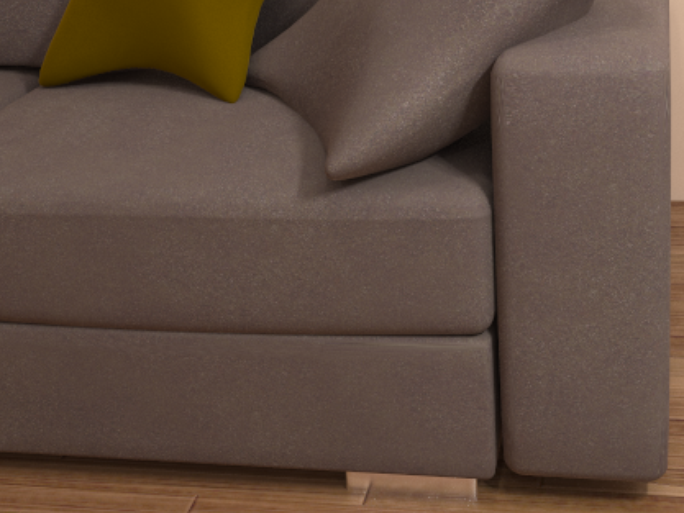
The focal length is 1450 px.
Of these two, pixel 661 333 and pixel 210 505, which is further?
pixel 210 505

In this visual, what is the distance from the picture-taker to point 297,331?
2.37 meters

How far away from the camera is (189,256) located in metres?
2.34

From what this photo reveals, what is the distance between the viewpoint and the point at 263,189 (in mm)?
2305

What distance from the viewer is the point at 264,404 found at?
2.43 metres

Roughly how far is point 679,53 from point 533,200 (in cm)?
148

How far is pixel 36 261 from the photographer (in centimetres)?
241

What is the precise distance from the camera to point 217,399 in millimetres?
2449

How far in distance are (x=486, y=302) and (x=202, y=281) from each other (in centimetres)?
46

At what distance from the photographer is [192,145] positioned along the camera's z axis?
2.47 metres

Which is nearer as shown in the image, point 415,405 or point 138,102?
point 415,405

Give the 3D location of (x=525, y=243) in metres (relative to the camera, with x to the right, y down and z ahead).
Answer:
(0.28, -0.02, 2.23)

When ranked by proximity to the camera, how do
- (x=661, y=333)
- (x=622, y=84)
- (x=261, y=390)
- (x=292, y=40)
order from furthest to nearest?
(x=292, y=40)
(x=261, y=390)
(x=661, y=333)
(x=622, y=84)

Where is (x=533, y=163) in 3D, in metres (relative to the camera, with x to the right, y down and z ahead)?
(0.29, -0.14, 2.18)

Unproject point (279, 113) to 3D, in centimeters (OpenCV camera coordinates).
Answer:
(-11, -25, 257)

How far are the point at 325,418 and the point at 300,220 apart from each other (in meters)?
0.35

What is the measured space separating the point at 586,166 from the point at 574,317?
25cm

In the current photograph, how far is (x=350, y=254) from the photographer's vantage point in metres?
2.29

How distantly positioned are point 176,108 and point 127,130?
121mm

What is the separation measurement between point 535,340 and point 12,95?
4.16ft

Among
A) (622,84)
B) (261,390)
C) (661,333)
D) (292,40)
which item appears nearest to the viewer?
(622,84)

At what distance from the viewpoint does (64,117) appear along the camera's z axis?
106 inches
